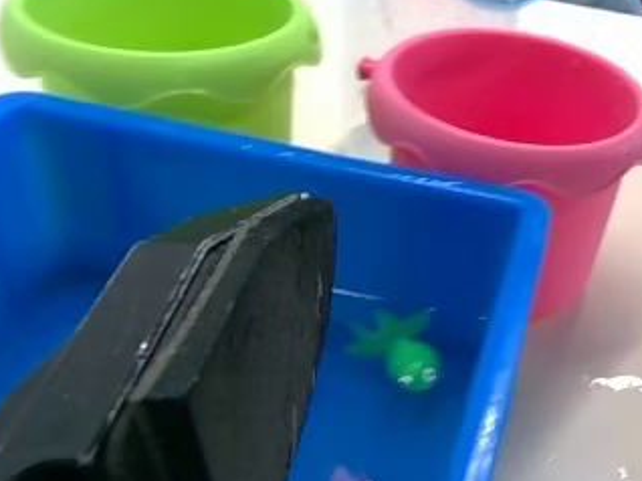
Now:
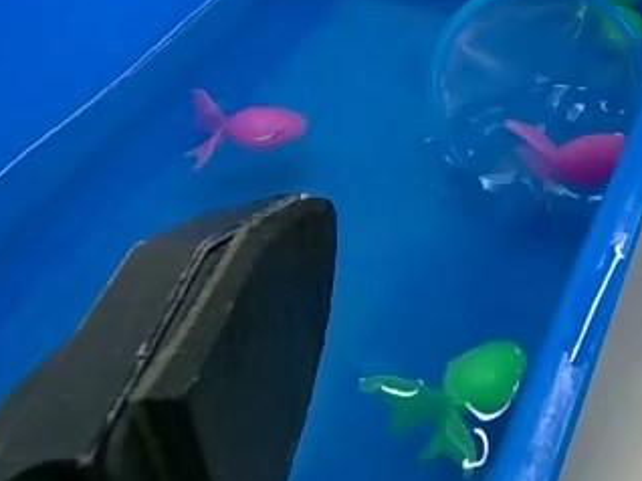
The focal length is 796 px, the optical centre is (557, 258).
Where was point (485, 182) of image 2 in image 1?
out of view
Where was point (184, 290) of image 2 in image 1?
on the gripper
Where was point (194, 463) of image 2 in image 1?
on the gripper
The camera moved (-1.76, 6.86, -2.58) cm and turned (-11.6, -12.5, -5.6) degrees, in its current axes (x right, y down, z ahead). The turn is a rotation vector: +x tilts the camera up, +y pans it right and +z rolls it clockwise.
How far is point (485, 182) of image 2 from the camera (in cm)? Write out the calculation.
Match in image 1: out of view, so can't triangulate
Depth by eye ≈ 26.4 cm
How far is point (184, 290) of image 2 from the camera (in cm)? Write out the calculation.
Match in image 1: it moves with the camera, so can't triangulate
Depth by eye ≈ 6.6 cm
